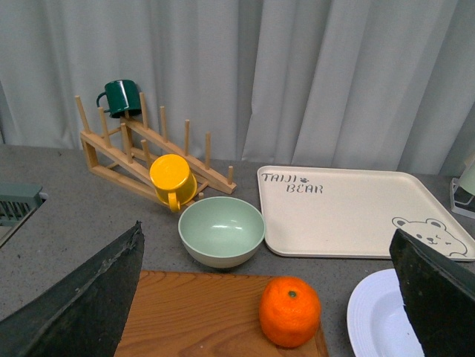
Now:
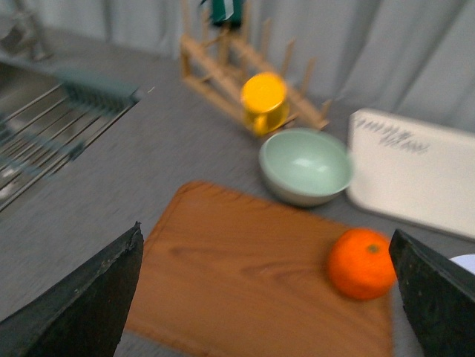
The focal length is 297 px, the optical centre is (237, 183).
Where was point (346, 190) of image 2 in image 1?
[265, 241]
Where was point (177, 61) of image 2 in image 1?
[82, 153]
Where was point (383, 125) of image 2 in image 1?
[283, 176]
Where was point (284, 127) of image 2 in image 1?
[198, 197]
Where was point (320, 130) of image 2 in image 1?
[230, 192]
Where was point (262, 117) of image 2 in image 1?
[172, 194]
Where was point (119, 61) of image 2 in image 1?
[18, 163]
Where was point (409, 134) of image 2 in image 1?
[306, 180]
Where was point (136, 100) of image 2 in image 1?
[43, 199]
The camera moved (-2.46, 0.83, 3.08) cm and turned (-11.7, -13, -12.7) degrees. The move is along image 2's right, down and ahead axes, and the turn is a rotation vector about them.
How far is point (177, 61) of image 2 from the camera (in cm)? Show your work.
In image 1: (82, 153)
Lens distortion: small
Without the rotation = (82, 153) rotated by (11.7, 13, 12.7) degrees = (170, 69)
Shift in y = 69 - 61 = 8 px, too small to triangulate
Depth ≈ 75.5 cm
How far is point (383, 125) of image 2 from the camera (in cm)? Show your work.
In image 1: (283, 176)
Lens distortion: small
Without the rotation = (283, 176) rotated by (11.7, 13, 12.7) degrees = (365, 131)
Shift in x = 365 - 383 = -18 px
Pixels from centre = 365 - 237 = 128 px
Depth = (focal length × move right - pixels from centre × move ahead) / shift = (297 × (-2.46) - 128 × 3.08) / (-18) = (-730.62 - 394.24) / (-18) = -1124.86 / (-18) = 62.5 cm
